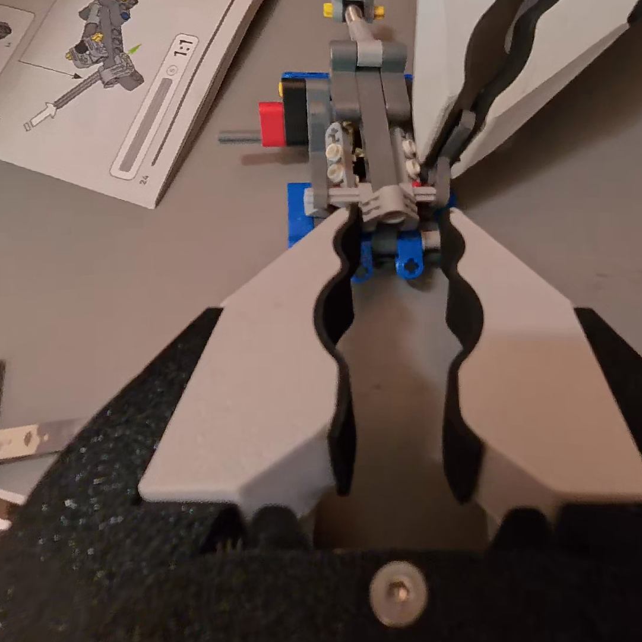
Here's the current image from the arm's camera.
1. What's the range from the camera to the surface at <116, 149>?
about 18.8 cm
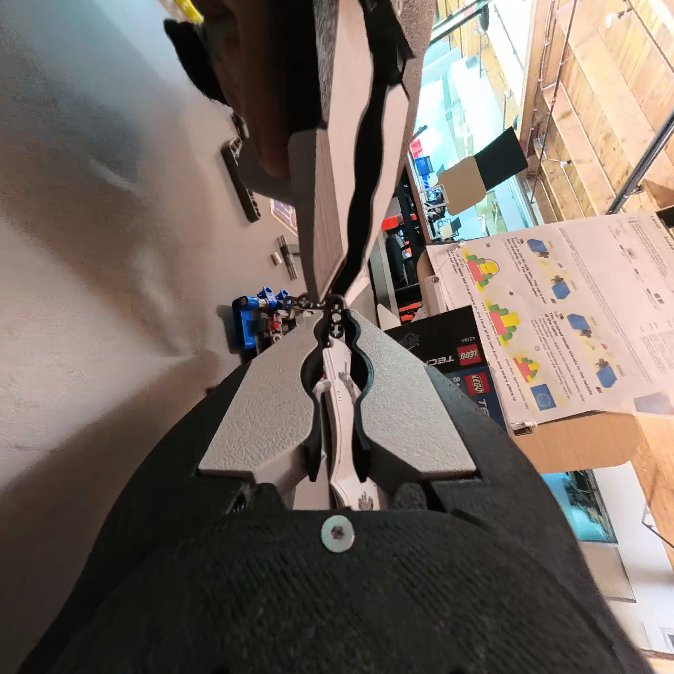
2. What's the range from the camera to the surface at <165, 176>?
about 16.0 cm
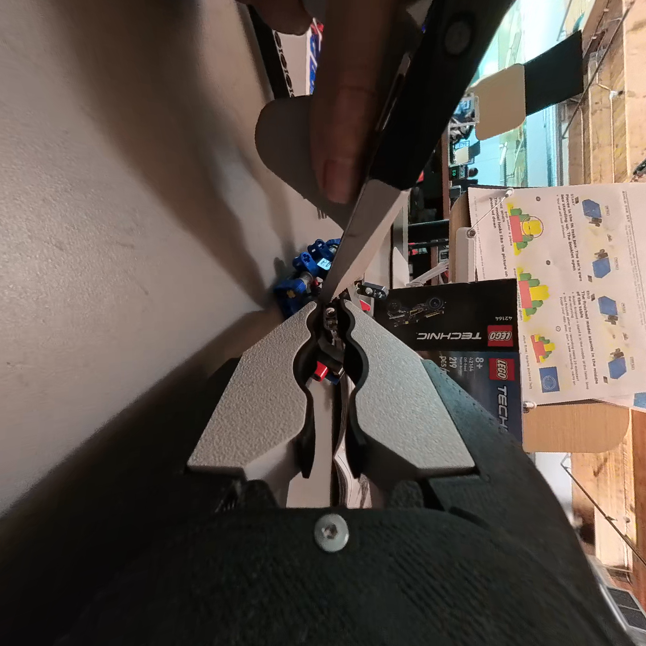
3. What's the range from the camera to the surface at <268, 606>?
about 4.1 cm
